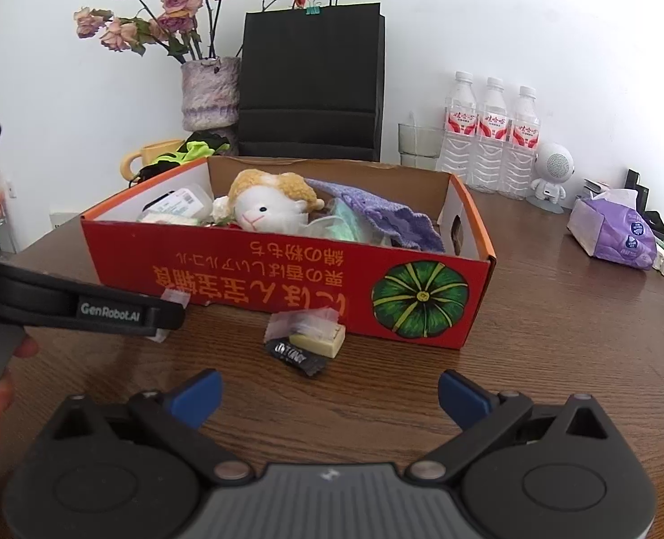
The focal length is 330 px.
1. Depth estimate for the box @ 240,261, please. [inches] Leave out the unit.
8.4
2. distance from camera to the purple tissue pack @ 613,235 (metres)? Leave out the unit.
0.338
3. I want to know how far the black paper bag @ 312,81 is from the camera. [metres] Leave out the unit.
0.503
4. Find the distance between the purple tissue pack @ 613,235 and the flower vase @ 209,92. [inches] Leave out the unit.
27.8
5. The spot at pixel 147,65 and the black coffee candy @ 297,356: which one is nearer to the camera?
black coffee candy @ 297,356
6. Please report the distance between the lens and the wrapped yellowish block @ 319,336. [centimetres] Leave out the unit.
20.1
